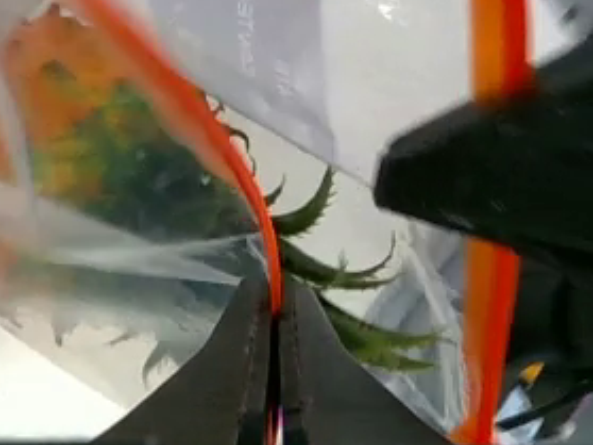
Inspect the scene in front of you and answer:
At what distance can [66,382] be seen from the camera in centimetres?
40.3

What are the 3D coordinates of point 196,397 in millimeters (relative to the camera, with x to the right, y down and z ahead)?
(-11, 19, 92)

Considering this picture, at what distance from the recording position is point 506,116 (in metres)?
0.155

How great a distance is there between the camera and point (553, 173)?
158mm

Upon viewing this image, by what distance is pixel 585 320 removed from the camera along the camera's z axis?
1.577 ft

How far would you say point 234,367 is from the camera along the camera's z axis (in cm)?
10.2

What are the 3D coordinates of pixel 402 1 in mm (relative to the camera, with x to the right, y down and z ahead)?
(73, -152, 563)

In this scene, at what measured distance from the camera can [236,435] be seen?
81 millimetres

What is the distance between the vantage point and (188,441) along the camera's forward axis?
0.079m

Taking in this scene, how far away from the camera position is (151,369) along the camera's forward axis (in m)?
0.431

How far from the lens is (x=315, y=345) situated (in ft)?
0.358
